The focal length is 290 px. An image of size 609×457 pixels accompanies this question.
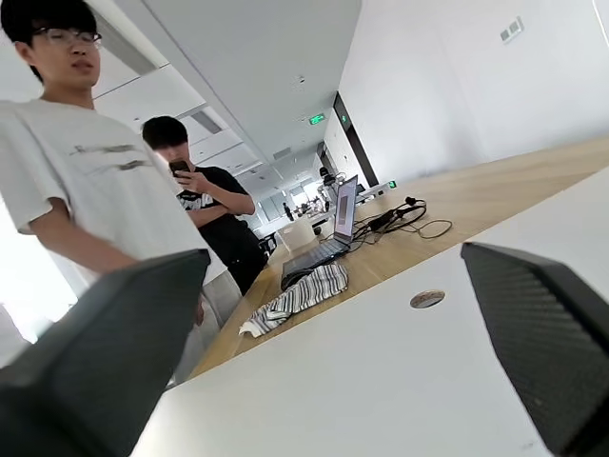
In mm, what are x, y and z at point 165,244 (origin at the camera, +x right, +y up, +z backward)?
(-427, 0, -812)

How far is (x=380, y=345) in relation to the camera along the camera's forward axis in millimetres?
373

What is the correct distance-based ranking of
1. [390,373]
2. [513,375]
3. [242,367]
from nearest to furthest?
[513,375], [390,373], [242,367]

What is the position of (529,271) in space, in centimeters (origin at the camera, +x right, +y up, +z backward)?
(4.5, -0.6, -6.1)

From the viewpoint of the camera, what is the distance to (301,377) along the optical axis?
1.260 ft

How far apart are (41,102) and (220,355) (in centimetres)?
77.6

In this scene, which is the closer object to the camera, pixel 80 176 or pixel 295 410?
pixel 295 410

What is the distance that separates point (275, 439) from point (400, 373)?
148 millimetres

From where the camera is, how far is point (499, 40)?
4.389ft

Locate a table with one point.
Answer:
[495, 186]

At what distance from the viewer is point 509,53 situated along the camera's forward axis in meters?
1.317

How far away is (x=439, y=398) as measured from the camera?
0.259 m

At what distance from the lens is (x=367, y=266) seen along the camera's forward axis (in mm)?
752

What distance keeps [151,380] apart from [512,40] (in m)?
1.796

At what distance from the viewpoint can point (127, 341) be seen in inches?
2.35

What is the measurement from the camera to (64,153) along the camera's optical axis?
0.694 metres

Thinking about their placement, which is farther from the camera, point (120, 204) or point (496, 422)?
point (120, 204)

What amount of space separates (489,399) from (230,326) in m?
0.715
